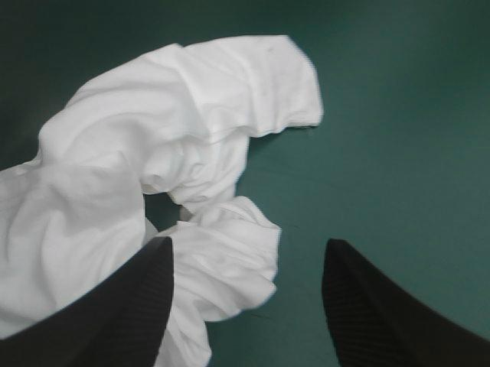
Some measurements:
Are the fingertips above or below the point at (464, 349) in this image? Above.
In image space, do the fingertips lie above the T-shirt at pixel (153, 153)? No.
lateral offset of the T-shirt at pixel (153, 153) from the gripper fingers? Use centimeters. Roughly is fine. Left by 6 cm.
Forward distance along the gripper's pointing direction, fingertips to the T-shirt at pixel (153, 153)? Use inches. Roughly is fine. 5 in.
